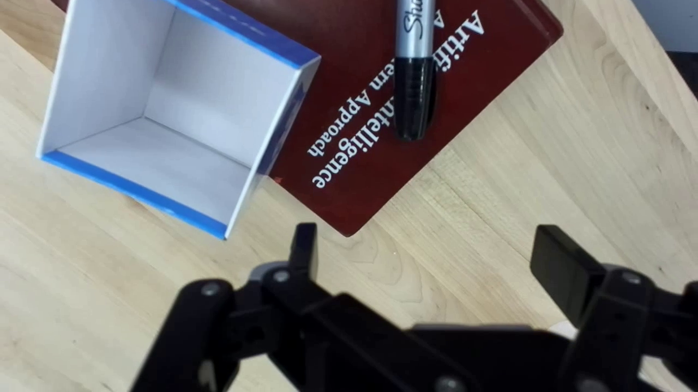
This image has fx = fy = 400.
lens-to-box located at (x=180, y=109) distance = 25.8 cm.
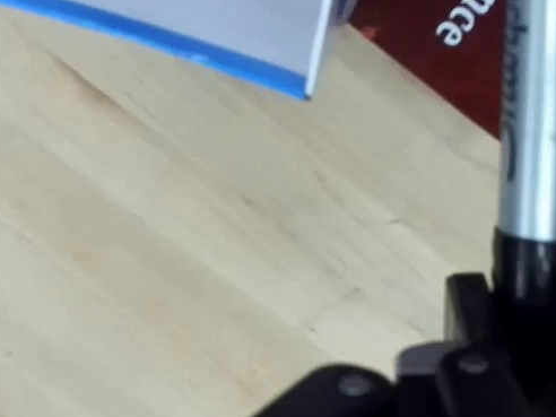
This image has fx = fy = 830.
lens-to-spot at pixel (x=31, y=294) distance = 43.6 cm.
